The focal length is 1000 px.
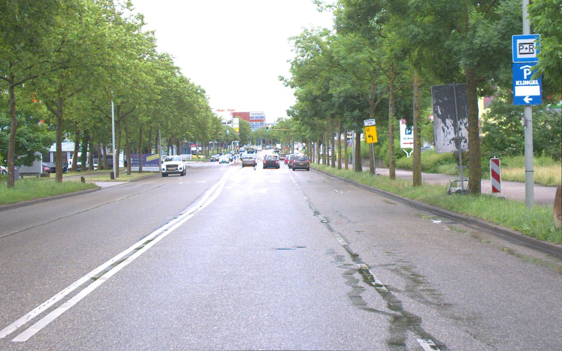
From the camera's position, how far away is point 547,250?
16747 millimetres

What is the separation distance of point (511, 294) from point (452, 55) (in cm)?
1489

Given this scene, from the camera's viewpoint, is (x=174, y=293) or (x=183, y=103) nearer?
(x=174, y=293)

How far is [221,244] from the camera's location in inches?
669

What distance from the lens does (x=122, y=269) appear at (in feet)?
43.7

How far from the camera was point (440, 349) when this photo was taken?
25.8 feet

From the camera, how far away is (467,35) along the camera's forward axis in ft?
82.8

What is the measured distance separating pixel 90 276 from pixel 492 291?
16.4 feet

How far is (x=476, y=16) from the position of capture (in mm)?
26870

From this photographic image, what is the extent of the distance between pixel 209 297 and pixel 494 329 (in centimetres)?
319

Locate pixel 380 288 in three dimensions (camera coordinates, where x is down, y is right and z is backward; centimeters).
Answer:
(134, 117, -1154)

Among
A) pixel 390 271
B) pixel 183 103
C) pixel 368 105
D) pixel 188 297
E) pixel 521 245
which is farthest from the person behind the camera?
pixel 183 103

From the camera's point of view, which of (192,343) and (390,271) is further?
(390,271)

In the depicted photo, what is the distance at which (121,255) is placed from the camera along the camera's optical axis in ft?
49.5

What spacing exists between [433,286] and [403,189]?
2732 centimetres

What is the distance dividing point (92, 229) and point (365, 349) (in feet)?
45.9

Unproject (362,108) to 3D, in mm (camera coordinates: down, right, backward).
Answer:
(-3916, 5200, -62355)

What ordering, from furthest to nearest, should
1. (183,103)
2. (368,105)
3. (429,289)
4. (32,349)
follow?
(183,103), (368,105), (429,289), (32,349)

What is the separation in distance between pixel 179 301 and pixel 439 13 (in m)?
16.8

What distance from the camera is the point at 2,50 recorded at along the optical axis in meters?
32.3

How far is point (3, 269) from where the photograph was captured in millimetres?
13861

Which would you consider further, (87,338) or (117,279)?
(117,279)

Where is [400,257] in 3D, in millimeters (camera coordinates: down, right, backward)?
(1288, 1839, -15166)
